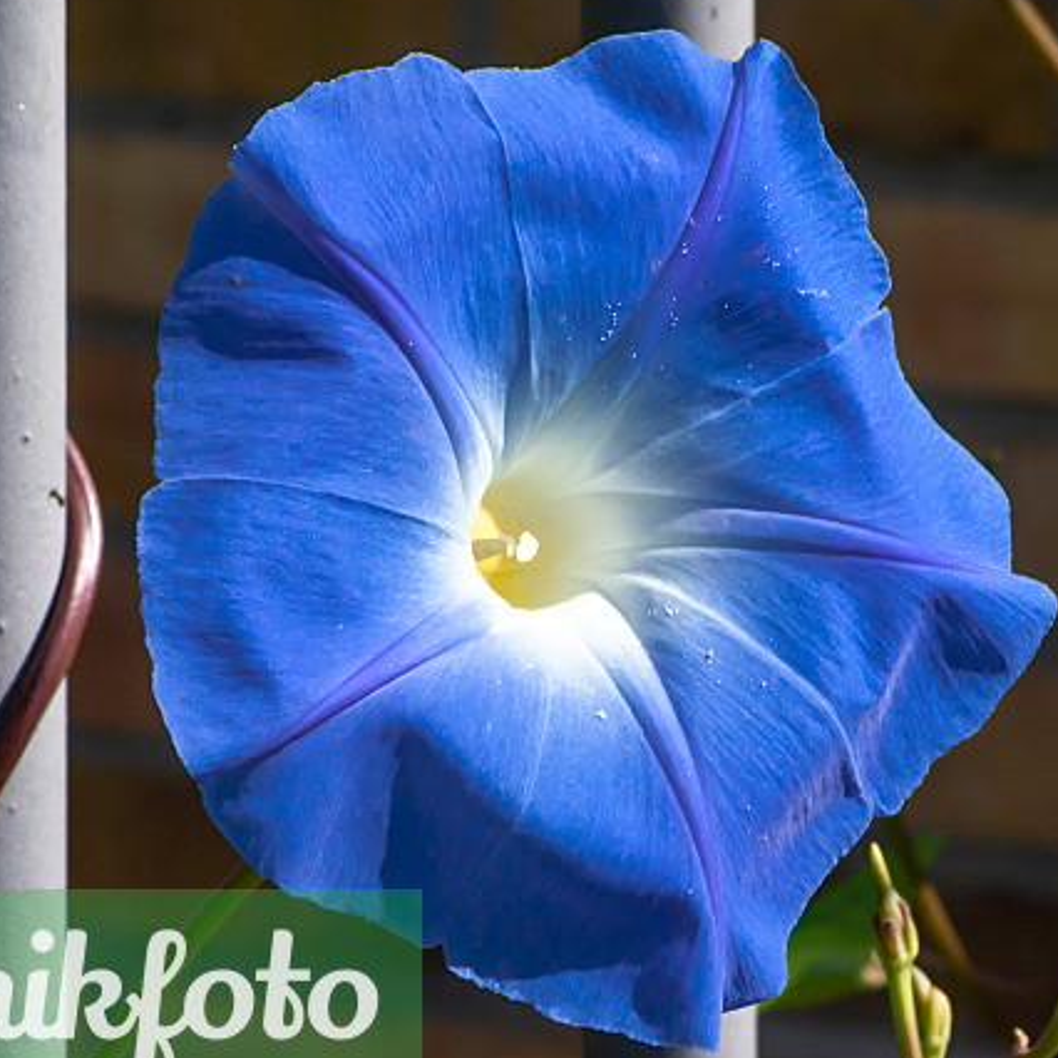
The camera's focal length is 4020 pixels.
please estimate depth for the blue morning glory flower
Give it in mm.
Roughly 329mm from the viewpoint.

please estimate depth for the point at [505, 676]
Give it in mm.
Roughly 309mm from the viewpoint.

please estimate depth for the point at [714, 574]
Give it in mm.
Roughly 325mm from the viewpoint.

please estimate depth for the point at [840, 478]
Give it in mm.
Roughly 327mm from the viewpoint.

